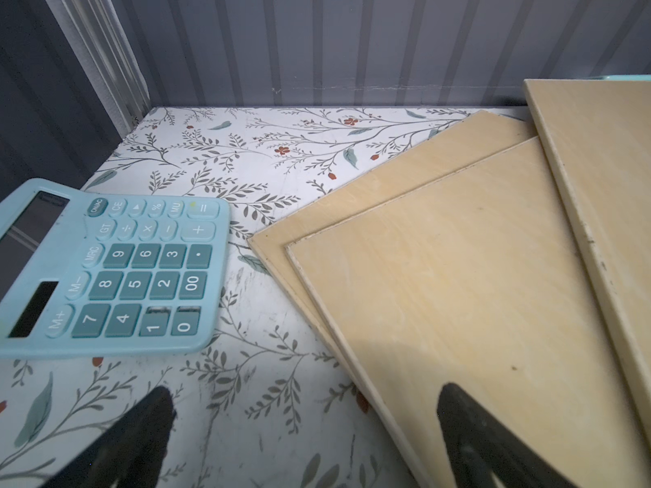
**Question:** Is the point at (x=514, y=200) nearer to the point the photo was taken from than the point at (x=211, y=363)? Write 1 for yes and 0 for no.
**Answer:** 0

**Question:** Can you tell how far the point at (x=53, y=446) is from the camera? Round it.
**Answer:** about 5 in

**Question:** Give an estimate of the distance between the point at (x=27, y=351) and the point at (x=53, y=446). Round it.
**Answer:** about 2 in

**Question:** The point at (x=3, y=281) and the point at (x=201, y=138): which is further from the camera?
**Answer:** the point at (x=201, y=138)

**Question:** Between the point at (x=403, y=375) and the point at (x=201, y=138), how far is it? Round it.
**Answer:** about 12 in

